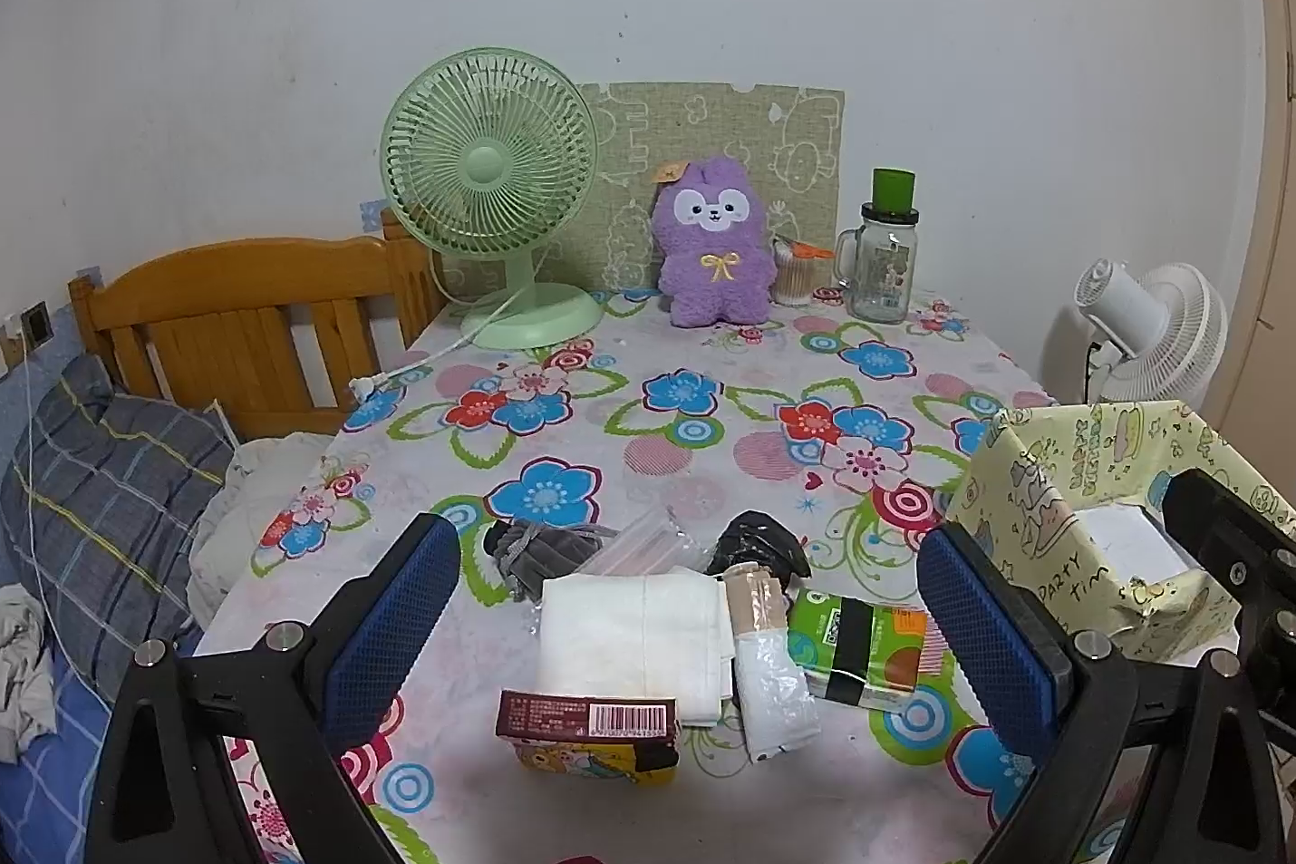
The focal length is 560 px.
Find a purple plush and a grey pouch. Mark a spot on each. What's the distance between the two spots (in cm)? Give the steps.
Purple plush: at (713, 243), depth ~ 63.6 cm
Grey pouch: at (546, 548), depth ~ 30.0 cm
Offset across the image ~ 26.6 cm
Depth offset = 63.6 - 30.0 = 33.6 cm
Distance = sqrt(offset across the image**2 + depth offset**2) = sqrt(26.6**2 + 33.6**2) = 42.9 cm
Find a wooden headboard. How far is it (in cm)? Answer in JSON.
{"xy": [246, 315], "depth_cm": 70.2}
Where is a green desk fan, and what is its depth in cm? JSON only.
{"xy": [491, 198], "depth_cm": 49.0}
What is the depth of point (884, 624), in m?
0.25
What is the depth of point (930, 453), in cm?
42.3
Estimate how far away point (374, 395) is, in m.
0.50
